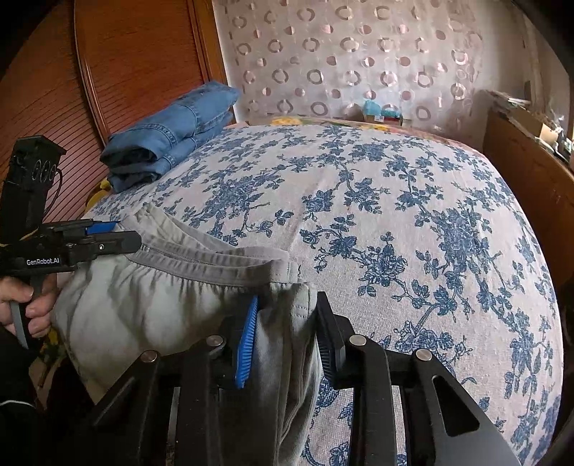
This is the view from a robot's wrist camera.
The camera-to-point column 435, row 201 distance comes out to 20.9 cm.
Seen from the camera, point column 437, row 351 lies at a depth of 10.8 cm.
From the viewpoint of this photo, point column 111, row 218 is 28.9 cm away.
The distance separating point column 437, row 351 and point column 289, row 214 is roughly 17.7 cm.
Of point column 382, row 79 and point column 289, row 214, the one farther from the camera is point column 382, row 79.
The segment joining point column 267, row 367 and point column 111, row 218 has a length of 35.6 cm.
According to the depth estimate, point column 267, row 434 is 8.0 cm from the camera.
